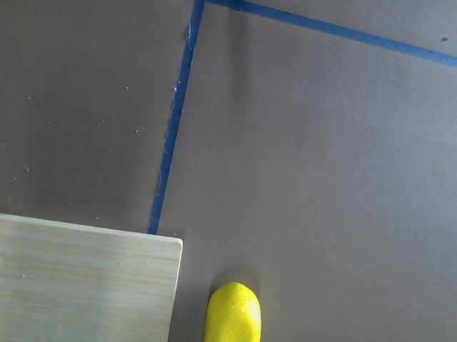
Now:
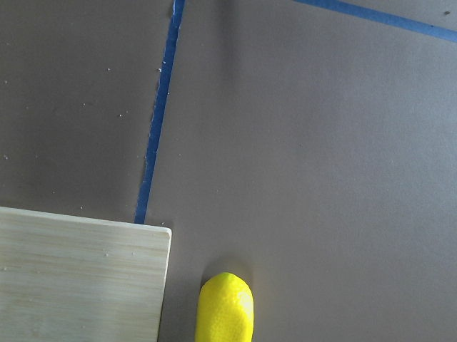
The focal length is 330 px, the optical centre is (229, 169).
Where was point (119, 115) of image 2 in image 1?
[136, 131]
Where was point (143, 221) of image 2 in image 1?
[155, 232]
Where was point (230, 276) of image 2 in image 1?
[238, 285]
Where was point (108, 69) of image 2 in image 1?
[127, 87]
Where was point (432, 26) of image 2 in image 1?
[431, 51]
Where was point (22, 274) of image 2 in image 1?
[39, 281]
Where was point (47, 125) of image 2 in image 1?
[67, 139]
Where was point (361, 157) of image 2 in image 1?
[364, 174]
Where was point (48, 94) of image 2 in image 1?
[69, 110]
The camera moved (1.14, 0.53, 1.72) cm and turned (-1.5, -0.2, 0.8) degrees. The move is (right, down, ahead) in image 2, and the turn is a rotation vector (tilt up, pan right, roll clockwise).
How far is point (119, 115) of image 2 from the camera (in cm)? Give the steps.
Match in image 1: (136, 131)
Lens distortion: small
Without the rotation = (136, 131) rotated by (1.5, 0.2, -0.8) degrees = (136, 124)
Shift in x = 136 - 119 = 17 px
Pixels from centre = 136 - 229 = -93 px
Depth = (focal length * move right - pixels from centre * move ahead) / shift = (330 * 1.14 - (-93) * 1.72) / 17 = (376.2 - (-159.96)) / 17 = 536.16 / 17 = 31.5 cm
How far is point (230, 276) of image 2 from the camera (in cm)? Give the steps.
Match in image 1: (238, 285)
Lens distortion: small
Without the rotation = (238, 285) rotated by (1.5, 0.2, -0.8) degrees = (241, 275)
Shift in x = 241 - 230 = 11 px
Pixels from centre = 241 - 229 = 12 px
Depth = (focal length * move right - pixels from centre * move ahead) / shift = (330 * 1.14 - 12 * 1.72) / 11 = (376.2 - 20.64) / 11 = 355.56 / 11 = 32.3 cm
